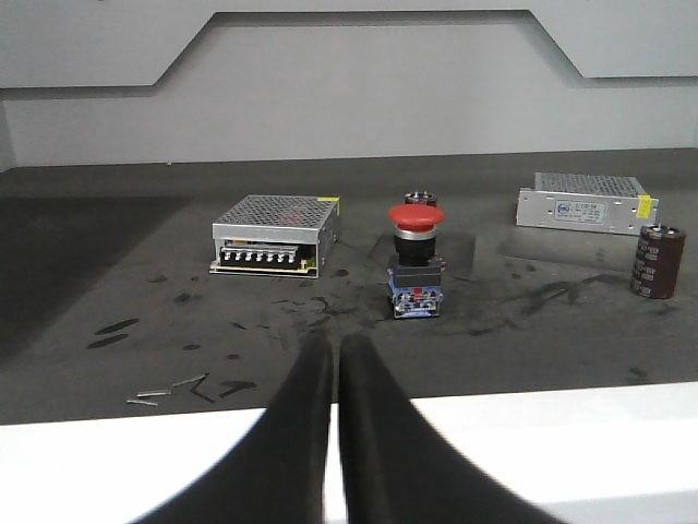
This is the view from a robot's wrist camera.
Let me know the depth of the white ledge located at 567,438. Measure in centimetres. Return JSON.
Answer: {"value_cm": 24.1}
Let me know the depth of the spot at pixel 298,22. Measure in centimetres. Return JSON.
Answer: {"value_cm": 88.2}
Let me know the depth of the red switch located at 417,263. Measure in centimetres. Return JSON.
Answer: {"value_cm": 38.0}
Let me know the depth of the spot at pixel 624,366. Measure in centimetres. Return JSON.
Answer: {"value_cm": 32.9}
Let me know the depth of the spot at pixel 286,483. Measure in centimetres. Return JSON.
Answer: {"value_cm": 6.7}
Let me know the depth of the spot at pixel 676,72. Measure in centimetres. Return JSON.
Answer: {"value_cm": 95.1}
